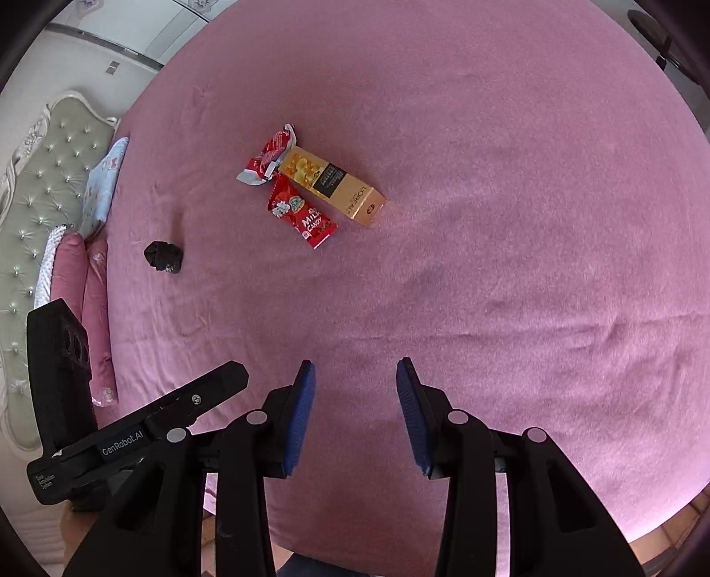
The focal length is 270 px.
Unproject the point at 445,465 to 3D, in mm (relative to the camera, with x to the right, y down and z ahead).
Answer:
(26, 48, 64)

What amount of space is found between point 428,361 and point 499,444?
16.7cm

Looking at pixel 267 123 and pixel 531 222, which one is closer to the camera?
pixel 531 222

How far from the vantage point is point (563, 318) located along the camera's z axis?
0.589 ft

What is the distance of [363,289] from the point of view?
0.869 feet

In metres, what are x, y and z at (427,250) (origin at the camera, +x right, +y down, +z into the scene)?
(0.067, -0.043, 0.239)

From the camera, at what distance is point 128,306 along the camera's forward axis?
0.58m

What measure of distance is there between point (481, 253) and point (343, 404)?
0.20 metres

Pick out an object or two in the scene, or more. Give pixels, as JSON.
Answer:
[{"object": "tufted headboard", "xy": [31, 177]}]

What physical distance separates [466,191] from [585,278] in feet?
0.44

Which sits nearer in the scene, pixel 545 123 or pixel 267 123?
pixel 545 123

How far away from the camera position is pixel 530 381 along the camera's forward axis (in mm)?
192

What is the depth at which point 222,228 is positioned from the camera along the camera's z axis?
369 mm

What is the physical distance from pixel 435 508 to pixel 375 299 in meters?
0.23

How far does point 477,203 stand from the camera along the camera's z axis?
21.7cm

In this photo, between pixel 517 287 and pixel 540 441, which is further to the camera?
pixel 517 287

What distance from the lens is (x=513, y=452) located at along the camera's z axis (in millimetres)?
64

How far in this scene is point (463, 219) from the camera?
0.734ft
